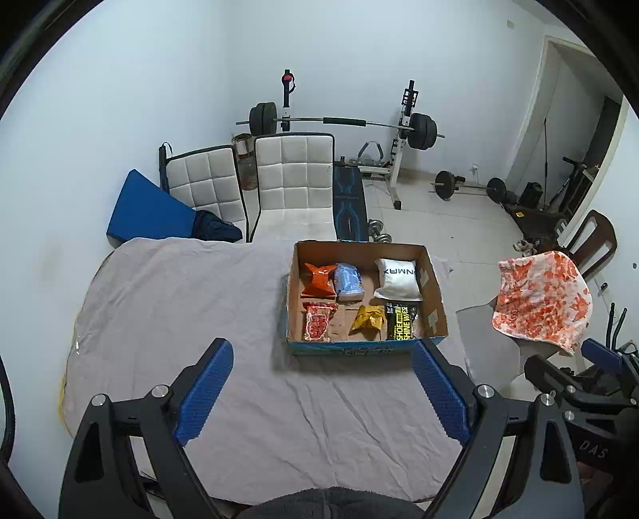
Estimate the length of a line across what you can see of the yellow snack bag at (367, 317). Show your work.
Physical span ≈ 6.8 cm
Edge pixels: (355, 318), (384, 316)
Span in pixels = √((384 - 355)² + (318 - 316)²) = 29 px
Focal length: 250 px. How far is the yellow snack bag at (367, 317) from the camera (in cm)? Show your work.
Depth = focal length × physical span / span in pixels = 250 × 6.8 / 29 = 58.6 cm
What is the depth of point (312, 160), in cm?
112.6
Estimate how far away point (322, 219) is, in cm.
127.2
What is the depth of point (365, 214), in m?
1.740
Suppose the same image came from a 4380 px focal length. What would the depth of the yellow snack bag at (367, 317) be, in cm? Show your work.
Depth = focal length × physical span / span in pixels = 4380 × 6.8 / 29 = 1027.0 cm
